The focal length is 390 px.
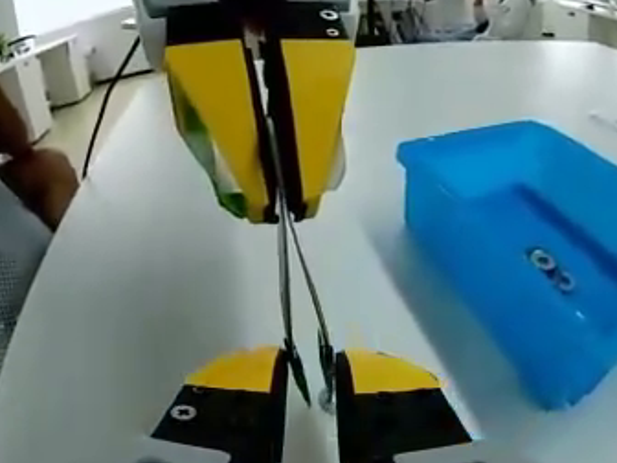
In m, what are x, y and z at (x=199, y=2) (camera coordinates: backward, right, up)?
(-0.103, -0.035, 0.070)

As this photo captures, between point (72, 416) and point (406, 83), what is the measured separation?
51.7cm

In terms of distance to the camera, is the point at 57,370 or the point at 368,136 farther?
the point at 368,136

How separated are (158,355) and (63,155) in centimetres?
81.7

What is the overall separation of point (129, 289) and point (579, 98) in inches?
22.19

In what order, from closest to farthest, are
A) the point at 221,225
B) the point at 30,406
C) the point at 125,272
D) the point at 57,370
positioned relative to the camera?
the point at 30,406 < the point at 57,370 < the point at 125,272 < the point at 221,225

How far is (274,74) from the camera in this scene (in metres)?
0.102

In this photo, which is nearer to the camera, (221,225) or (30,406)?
(30,406)

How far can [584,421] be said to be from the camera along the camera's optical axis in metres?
0.119

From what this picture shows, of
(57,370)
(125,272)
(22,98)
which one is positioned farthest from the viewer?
(22,98)

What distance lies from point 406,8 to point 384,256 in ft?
7.442

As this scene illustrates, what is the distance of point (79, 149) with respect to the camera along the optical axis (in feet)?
7.736

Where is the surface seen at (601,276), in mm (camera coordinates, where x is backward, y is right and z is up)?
(-180, 170, -33)

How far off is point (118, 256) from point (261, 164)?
0.634 feet

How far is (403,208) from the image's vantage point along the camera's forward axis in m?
0.260

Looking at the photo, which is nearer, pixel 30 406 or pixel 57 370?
pixel 30 406

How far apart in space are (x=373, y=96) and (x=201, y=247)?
0.314 meters

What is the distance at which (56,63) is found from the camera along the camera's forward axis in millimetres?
3056

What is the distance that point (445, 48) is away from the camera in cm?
67.6

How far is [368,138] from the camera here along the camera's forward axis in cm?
35.3

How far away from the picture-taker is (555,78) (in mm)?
496

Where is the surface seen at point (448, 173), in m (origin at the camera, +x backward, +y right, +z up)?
(-0.236, 0.090, 0.035)

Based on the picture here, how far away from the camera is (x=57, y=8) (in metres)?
3.170
